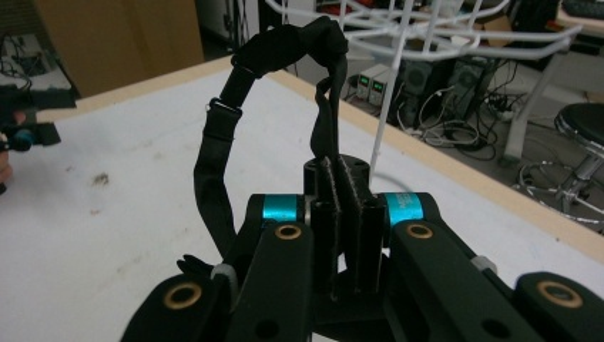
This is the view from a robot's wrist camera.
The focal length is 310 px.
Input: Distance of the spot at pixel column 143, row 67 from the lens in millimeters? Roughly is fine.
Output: Approximately 1767 mm.
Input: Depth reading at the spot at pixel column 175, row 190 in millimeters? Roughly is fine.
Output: Approximately 373 mm.
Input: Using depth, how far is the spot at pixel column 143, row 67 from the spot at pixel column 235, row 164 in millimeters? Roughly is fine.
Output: Approximately 1688 mm.
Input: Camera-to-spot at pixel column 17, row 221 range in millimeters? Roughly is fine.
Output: Approximately 331 mm.
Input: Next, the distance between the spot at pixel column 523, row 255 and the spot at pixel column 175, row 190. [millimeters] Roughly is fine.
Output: Approximately 393 mm.
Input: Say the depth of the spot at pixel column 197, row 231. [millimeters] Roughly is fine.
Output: Approximately 329 mm.
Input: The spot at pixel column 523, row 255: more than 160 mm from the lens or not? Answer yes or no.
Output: Yes.
